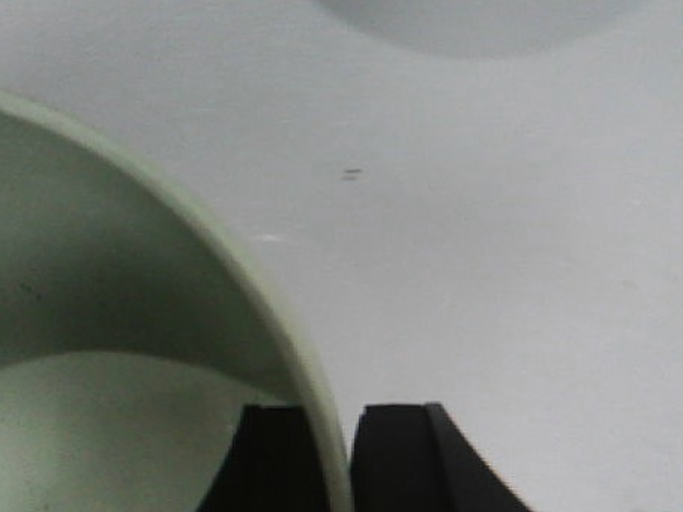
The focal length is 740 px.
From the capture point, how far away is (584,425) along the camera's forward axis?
9.55 inches

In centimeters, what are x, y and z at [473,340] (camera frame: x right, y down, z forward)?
(4.4, 2.8, 24.6)

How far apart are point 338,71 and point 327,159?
31mm

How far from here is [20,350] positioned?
158 millimetres

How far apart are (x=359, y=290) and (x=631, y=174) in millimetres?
97

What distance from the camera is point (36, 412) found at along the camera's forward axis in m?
0.157

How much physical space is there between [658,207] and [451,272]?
7.0 centimetres

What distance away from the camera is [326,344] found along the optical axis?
250 mm

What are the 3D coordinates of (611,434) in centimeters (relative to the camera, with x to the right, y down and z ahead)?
(8.7, 5.8, 24.2)

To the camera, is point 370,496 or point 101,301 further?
point 101,301

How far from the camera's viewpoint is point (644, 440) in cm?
24.1

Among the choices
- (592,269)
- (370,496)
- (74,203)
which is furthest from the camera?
(592,269)

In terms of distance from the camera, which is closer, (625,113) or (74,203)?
(74,203)

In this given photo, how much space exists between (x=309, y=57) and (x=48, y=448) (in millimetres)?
156

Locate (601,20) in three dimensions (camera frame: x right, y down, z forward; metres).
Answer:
(0.086, -0.078, 0.249)

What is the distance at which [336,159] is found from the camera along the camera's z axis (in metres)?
0.253

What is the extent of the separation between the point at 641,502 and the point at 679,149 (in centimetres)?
11.5

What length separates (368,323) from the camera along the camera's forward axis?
24.9 cm

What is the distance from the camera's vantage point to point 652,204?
24.5 centimetres

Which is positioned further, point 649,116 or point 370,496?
point 649,116

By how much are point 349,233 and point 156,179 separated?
0.226ft

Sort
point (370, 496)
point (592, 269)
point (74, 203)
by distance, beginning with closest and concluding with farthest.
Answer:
point (370, 496), point (74, 203), point (592, 269)

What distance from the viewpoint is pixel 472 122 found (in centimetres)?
25.0
